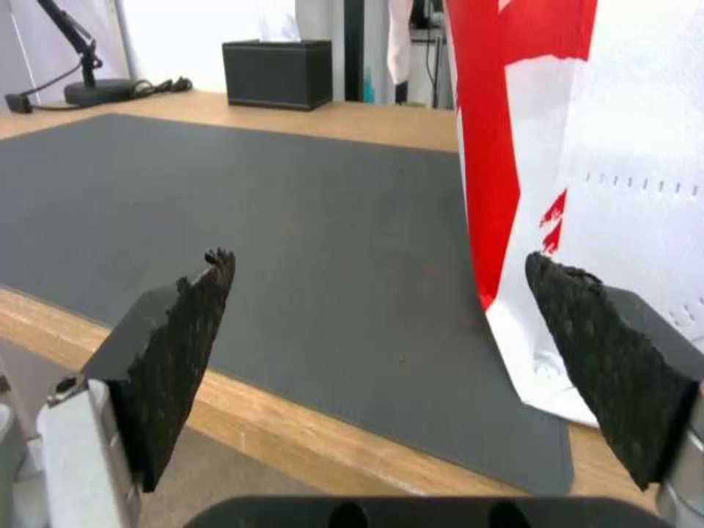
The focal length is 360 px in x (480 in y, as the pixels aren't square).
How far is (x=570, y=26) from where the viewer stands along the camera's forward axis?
0.494 ft

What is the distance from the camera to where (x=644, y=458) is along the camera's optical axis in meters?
0.082

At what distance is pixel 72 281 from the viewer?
0.292 meters

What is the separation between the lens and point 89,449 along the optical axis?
6.2 centimetres

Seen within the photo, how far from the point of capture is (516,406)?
197 mm

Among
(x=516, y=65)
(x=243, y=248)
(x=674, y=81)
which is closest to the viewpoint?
(x=674, y=81)

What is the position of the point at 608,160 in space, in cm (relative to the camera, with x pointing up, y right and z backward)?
(3.5, 11.4, -15.7)

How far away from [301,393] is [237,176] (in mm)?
311

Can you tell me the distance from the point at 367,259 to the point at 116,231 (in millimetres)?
256

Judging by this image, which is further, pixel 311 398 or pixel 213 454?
pixel 213 454

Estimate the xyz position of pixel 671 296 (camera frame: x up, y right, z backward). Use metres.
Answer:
(-0.011, 0.147, -0.163)

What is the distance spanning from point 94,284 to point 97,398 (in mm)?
273

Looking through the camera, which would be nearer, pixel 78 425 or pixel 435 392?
pixel 78 425

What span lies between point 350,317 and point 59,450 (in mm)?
198

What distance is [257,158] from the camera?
0.504 meters

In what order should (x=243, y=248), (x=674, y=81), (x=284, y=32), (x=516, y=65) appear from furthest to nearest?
1. (x=284, y=32)
2. (x=243, y=248)
3. (x=516, y=65)
4. (x=674, y=81)

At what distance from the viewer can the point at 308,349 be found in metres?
0.233

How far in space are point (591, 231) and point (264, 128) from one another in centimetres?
56.1

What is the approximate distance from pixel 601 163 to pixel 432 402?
122mm

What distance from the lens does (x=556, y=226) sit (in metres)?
0.177

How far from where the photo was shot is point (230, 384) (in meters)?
0.213

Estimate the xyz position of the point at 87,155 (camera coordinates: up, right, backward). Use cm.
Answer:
(12.4, -39.8, -52.8)

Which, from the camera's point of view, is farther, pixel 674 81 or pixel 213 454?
pixel 213 454
